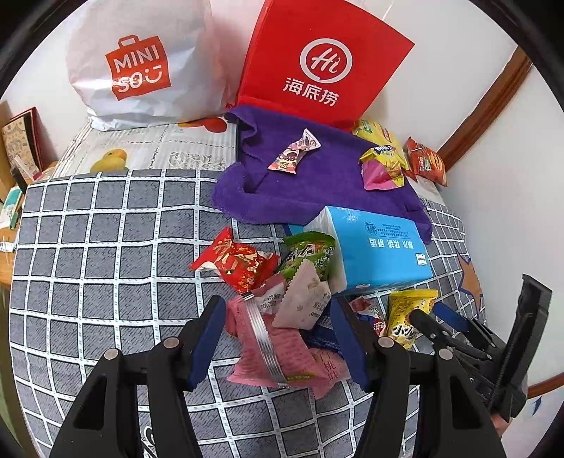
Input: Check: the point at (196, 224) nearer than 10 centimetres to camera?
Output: No
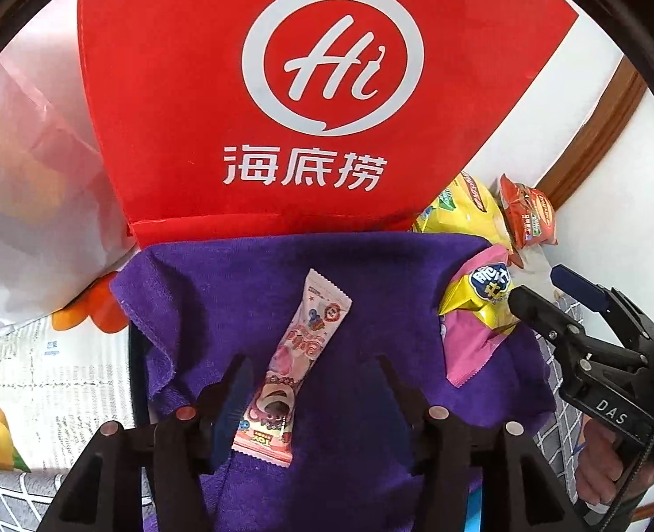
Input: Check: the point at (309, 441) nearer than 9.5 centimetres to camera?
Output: No
